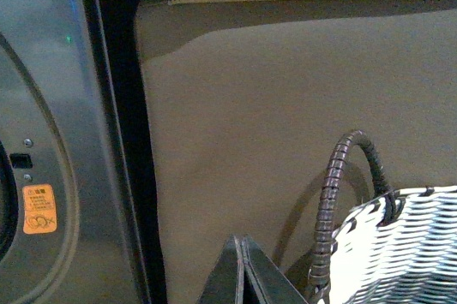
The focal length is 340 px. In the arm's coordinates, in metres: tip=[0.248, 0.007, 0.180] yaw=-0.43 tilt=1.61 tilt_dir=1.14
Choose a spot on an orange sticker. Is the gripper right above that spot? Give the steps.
Orange sticker: pixel (41, 215)
Going straight down, the gripper lands at: (229, 242)
Offset right in the image ≈ -0.173 m
Offset up in the image ≈ 0.197 m
Image right, in the arm's axes = (cos(yaw), sin(yaw)) = (cos(-0.43), sin(-0.43)) = (0.909, -0.417)
Image up, in the arm's axes = (-sin(yaw), cos(yaw)) = (0.417, 0.909)
Move = offset right × image right + offset up × image up = -0.173 × (0.909, -0.417) + 0.197 × (0.417, 0.909) = (-0.075, 0.251) m
New position = tip + move = (0.248, 0.007) + (-0.075, 0.251) = (0.173, 0.258) m
Distance to move = √((-0.075)² + 0.251²) = 0.262 m
Lined up (within 0.02 m)? 0.262 ≥ 0.02, so no
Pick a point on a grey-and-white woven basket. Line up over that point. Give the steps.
Grey-and-white woven basket: pixel (414, 295)
Going straight down, the gripper lands at: (229, 242)
Offset right in the image ≈ 0.040 m
Offset up in the image ≈ -0.023 m
Image right, in the arm's axes = (cos(yaw), sin(yaw)) = (cos(-0.43), sin(-0.43)) = (0.909, -0.417)
Image up, in the arm's axes = (-sin(yaw), cos(yaw)) = (0.417, 0.909)
Move = offset right × image right + offset up × image up = 0.040 × (0.909, -0.417) + (-0.023) × (0.417, 0.909) = (0.027, -0.038) m
New position = tip + move = (0.248, 0.007) + (0.027, -0.038) = (0.275, -0.031) m
Distance to move = √(0.027² + (-0.038)²) = 0.047 m
Lined up already (within 0.02 m)? 0.047 ≥ 0.02, so no
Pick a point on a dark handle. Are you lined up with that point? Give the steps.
Dark handle: pixel (319, 271)
Going straight down, the gripper lands at: (229, 242)
Offset right in the image ≈ 0.058 m
Offset up in the image ≈ 0.072 m (as if seen from straight overhead; perspective puts the point's pixel below the landing spot)
Image right, in the arm's axes = (cos(yaw), sin(yaw)) = (cos(-0.43), sin(-0.43)) = (0.909, -0.417)
Image up, in the arm's axes = (-sin(yaw), cos(yaw)) = (0.417, 0.909)
Move = offset right × image right + offset up × image up = 0.058 × (0.909, -0.417) + 0.072 × (0.417, 0.909) = (0.083, 0.041) m
New position = tip + move = (0.248, 0.007) + (0.083, 0.041) = (0.331, 0.048) m
Distance to move = √(0.083² + 0.041²) = 0.093 m
Lined up (within 0.02 m)? 0.093 ≥ 0.02, so no
